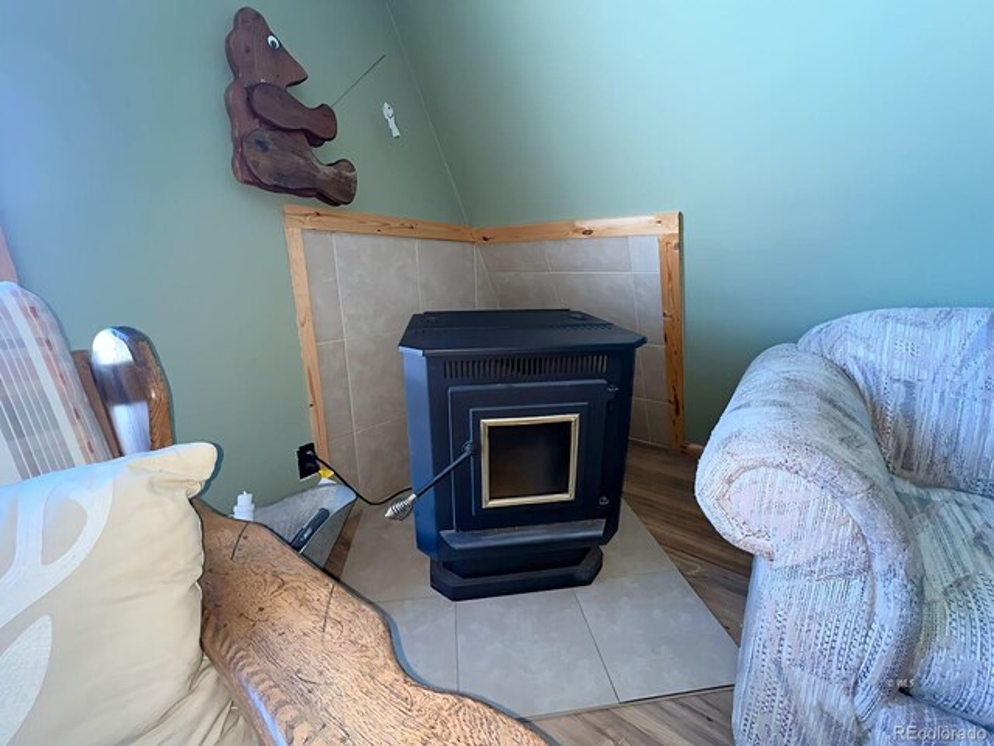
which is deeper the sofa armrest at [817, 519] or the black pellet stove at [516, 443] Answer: The black pellet stove.
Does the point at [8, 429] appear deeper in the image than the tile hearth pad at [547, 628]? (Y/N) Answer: N.
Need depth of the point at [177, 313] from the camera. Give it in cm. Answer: 144.9 cm.
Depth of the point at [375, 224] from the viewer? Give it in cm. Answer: 190.1 cm.
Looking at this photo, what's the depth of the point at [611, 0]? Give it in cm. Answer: 141.6 cm.
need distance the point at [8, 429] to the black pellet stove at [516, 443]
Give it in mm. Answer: 996 mm.
